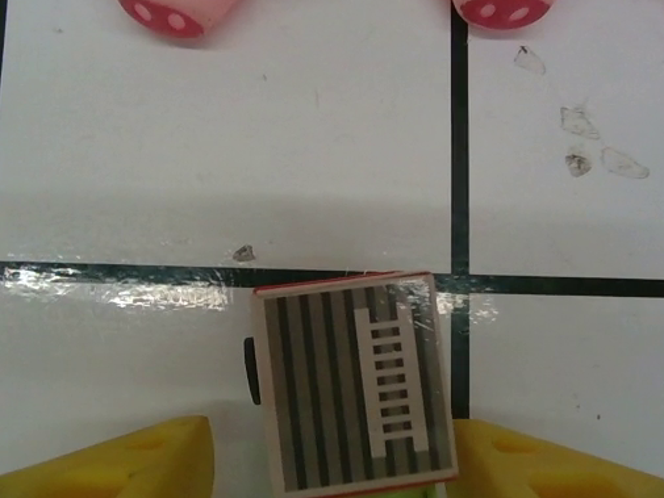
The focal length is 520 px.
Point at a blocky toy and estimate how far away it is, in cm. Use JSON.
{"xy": [353, 389], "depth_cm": 7.1}
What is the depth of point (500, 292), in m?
0.111
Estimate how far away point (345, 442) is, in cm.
7.0
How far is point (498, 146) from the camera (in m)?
0.114
